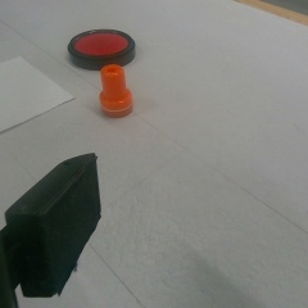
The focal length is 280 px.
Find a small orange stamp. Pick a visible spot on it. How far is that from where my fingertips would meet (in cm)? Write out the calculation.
Where the fingertips would meet: pixel (205, 170), depth ~ 11.2 cm
Small orange stamp: pixel (116, 90), depth ~ 21.3 cm
Ahead = object depth - fingertip depth = 21.3 - 11.2 = 10.1 cm
Right of the fingertips ~ -6.0 cm
Down from the fingertips ~ -5.5 cm
Distance = sqrt(ahead**2 + right**2 + down**2) = sqrt(10.1**2 + (-6.0)**2 + (-5.5)**2) = 13.0 cm
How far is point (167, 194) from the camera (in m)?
0.179
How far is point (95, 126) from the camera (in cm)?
22.0
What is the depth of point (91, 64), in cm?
27.2
